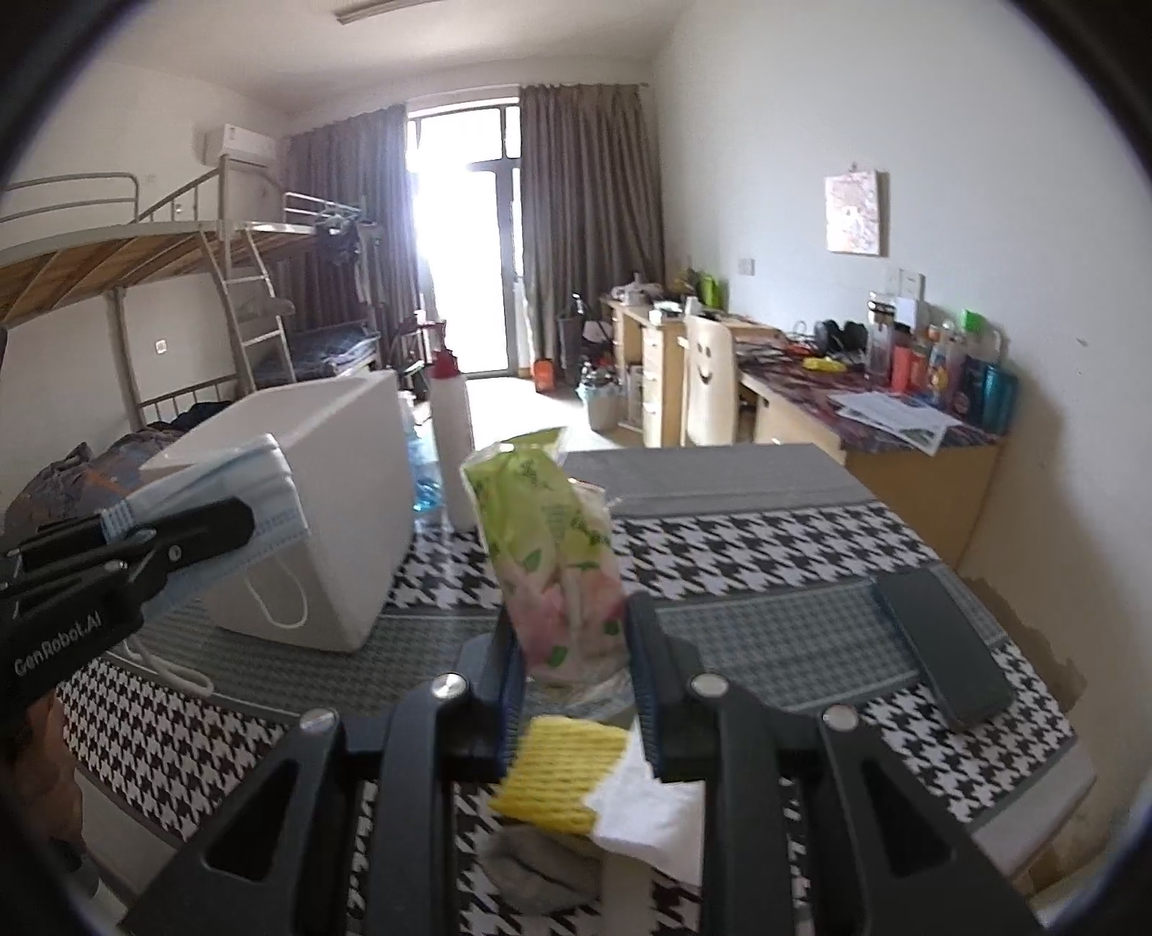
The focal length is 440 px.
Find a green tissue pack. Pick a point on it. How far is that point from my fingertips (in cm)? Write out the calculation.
Where the fingertips would meet: pixel (580, 613), depth: about 12.9 cm
Green tissue pack: pixel (555, 548), depth: about 11.3 cm
Ahead = object depth - fingertip depth = 11.3 - 12.9 = -1.6 cm
Right of the fingertips: about -0.7 cm
Down from the fingertips: about -2.2 cm
Distance = sqrt(ahead^2 + right^2 + down^2) = sqrt((-1.6)^2 + (-0.7)^2 + (-2.2)^2) = 2.8 cm
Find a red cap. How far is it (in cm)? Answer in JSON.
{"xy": [444, 363], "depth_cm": 37.1}
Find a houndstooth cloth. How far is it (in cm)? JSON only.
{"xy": [757, 555], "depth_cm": 37.6}
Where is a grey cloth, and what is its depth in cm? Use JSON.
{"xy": [541, 865], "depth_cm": 14.4}
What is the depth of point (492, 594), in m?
0.348
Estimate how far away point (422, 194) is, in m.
3.068
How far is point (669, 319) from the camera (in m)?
1.784
